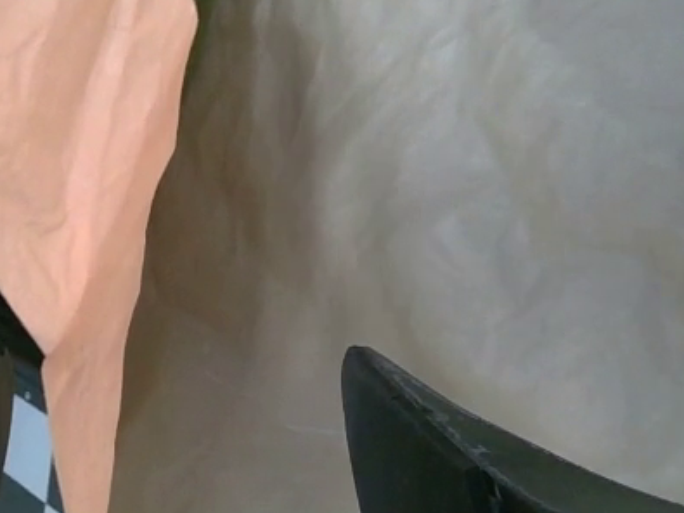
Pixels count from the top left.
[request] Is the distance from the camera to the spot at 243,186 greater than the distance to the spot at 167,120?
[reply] yes
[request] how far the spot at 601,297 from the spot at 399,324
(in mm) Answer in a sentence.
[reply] The direct distance between the spot at 601,297 and the spot at 399,324 works out to 57 millimeters.
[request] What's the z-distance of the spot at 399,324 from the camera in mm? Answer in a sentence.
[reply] Seen from the camera, the spot at 399,324 lies at a depth of 236 millimeters.
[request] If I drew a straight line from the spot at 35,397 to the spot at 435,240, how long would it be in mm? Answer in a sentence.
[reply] Going straight from the spot at 35,397 to the spot at 435,240 covers 160 millimeters.
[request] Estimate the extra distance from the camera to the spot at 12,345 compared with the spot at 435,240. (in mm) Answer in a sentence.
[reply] Along the optical axis, the spot at 12,345 lies beyond the spot at 435,240 by 58 millimeters.
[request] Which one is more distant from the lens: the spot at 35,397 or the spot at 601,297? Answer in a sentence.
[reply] Of the spot at 35,397 and the spot at 601,297, the more remote from the camera is the spot at 35,397.
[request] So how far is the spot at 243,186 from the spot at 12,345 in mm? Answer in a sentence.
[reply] The spot at 243,186 and the spot at 12,345 sit about 118 millimeters from each other.
